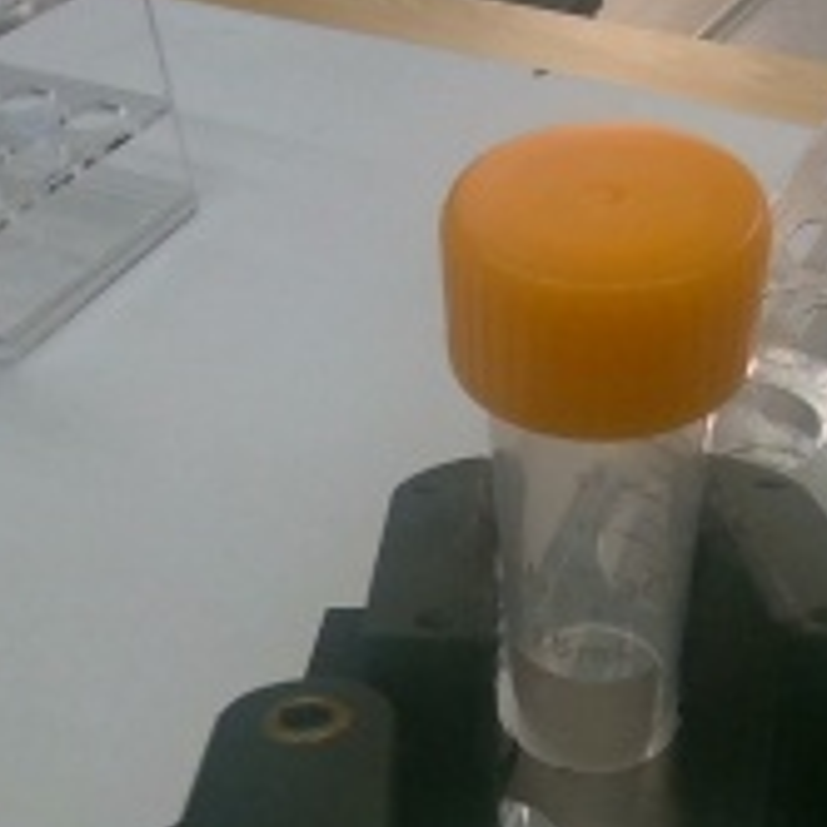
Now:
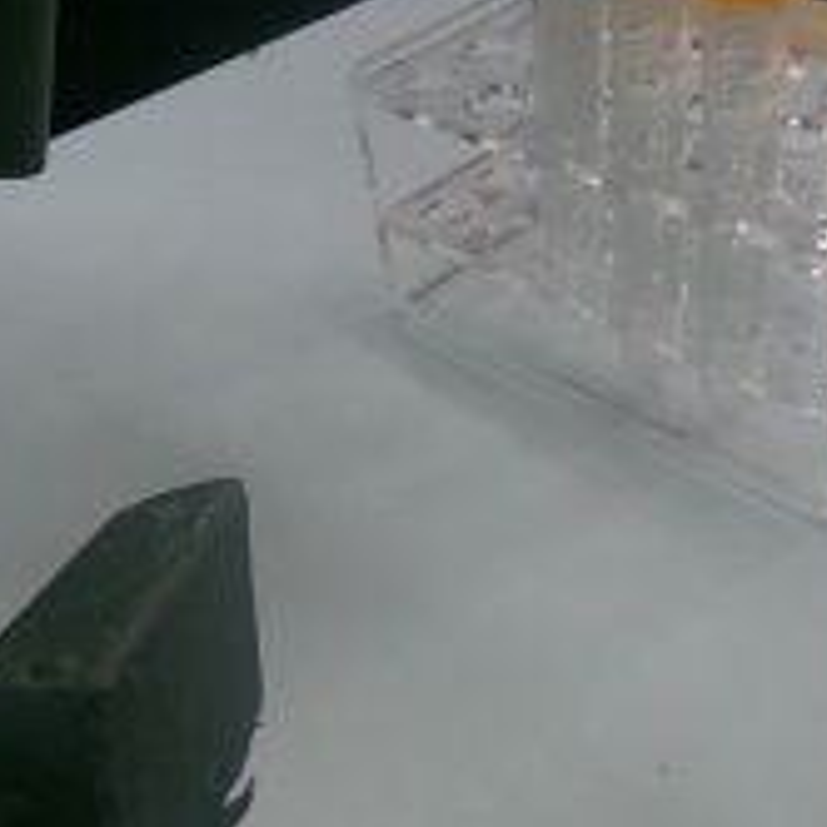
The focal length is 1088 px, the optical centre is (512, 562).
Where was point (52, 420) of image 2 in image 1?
out of view
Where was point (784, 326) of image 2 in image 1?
out of view
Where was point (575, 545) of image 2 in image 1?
out of view
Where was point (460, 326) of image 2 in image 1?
out of view
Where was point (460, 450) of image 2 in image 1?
out of view
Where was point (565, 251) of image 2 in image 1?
out of view
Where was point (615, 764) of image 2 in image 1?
out of view
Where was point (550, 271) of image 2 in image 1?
out of view
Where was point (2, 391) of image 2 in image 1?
out of view
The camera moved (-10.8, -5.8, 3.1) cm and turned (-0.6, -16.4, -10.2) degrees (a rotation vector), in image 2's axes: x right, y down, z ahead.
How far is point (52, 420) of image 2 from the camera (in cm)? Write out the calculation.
In image 1: out of view, so can't triangulate
Depth by eye ≈ 31.2 cm
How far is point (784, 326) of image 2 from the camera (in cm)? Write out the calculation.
In image 1: out of view, so can't triangulate
Depth by eye ≈ 23.5 cm
